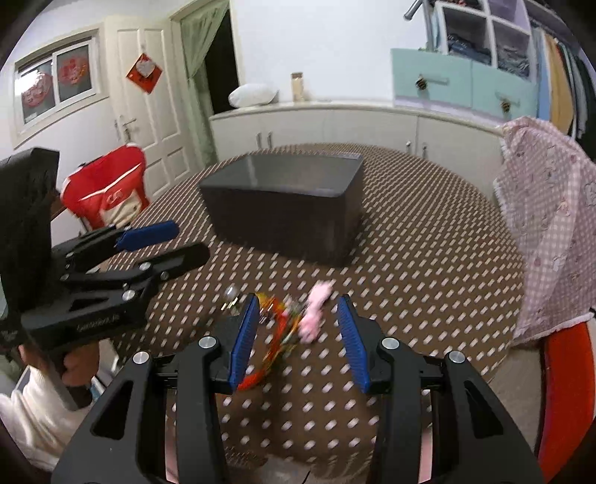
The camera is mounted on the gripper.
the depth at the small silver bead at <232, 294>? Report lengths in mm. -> 170mm
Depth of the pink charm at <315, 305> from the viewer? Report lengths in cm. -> 15.4cm
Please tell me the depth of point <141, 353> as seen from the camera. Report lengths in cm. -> 6.1cm
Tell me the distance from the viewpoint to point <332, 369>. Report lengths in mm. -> 122mm
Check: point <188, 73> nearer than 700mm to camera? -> no
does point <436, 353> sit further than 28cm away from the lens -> no
